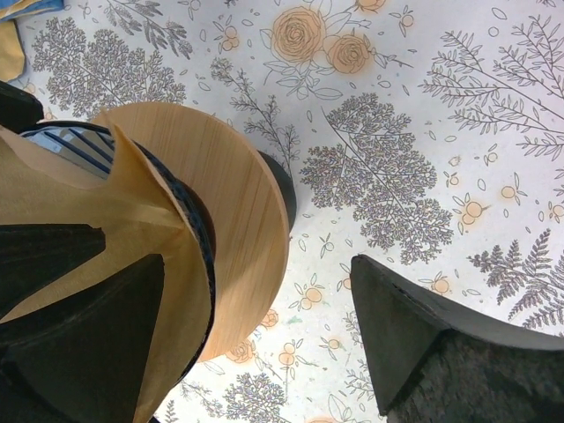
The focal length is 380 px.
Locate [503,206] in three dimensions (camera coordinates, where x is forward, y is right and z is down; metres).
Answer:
(0.273, 0.153, -0.003)

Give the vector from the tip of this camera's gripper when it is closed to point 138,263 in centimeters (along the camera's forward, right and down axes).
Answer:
(-2.5, -3.7, -0.3)

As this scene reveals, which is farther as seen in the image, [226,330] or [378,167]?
[378,167]

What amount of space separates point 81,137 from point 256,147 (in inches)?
7.54

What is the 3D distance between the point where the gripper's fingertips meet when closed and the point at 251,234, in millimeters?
13

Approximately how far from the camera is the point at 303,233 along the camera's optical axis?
30.0 cm

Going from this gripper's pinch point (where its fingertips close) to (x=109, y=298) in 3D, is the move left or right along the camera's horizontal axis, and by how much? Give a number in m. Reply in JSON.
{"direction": "left", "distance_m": 0.034}

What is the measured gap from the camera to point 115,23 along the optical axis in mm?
306

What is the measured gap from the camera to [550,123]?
0.857ft

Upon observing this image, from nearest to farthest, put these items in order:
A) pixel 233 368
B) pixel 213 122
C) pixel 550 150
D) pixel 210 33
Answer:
1. pixel 213 122
2. pixel 550 150
3. pixel 210 33
4. pixel 233 368

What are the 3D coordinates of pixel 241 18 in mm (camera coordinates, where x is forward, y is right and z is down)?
(288, -31, -146)

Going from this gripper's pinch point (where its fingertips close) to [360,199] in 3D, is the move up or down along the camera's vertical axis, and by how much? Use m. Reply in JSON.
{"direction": "up", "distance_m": 0.029}

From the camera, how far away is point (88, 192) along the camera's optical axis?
0.340 ft

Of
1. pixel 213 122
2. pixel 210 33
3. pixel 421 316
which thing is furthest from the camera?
pixel 210 33

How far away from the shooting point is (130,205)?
0.354 ft

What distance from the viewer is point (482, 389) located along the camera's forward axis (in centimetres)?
6.3

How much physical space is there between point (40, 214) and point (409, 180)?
23.9 centimetres

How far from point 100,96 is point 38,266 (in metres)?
0.27

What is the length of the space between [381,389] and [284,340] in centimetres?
20.9

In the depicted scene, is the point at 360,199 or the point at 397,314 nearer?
the point at 397,314

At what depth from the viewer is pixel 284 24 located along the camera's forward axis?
28.3 cm

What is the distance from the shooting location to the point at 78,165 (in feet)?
0.39

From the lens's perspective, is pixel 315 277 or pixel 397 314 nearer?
pixel 397 314

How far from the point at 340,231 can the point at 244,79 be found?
13.8cm

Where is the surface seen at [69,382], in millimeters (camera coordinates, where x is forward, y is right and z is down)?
(73, -43, 34)

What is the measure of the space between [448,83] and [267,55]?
0.426 ft

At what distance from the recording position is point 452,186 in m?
0.28
